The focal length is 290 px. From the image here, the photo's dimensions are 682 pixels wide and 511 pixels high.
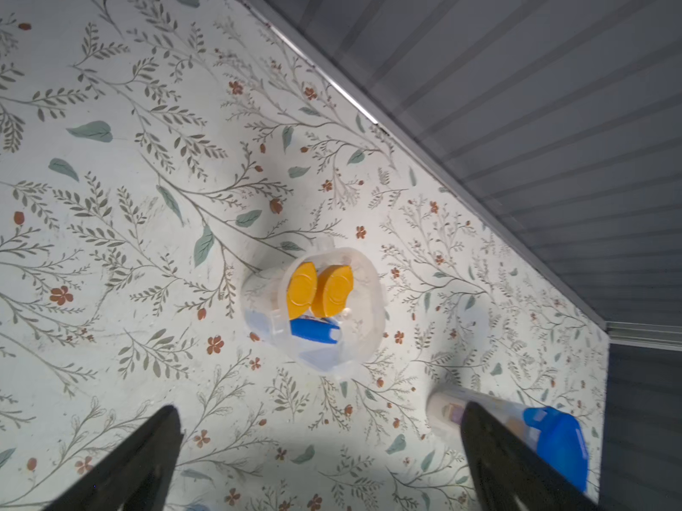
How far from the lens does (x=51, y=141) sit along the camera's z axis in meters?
0.216

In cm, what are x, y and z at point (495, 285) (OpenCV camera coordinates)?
(25.9, 4.8, 51.4)

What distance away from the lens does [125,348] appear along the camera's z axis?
0.230 meters

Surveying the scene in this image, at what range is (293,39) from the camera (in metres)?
0.351

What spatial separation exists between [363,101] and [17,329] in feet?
1.396

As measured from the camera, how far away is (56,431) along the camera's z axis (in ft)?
0.662

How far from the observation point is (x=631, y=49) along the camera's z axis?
29.0 centimetres

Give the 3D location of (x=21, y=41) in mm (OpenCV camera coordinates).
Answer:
(-262, -164, 212)

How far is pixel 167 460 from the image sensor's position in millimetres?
83

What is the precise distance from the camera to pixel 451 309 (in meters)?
0.450

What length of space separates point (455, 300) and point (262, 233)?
1.030ft

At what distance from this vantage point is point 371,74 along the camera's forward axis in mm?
396

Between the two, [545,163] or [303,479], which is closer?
[303,479]

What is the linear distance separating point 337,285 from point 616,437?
0.845 m

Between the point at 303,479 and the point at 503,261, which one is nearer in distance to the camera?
the point at 303,479

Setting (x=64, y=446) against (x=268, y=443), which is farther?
(x=268, y=443)

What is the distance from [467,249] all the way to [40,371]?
528 mm
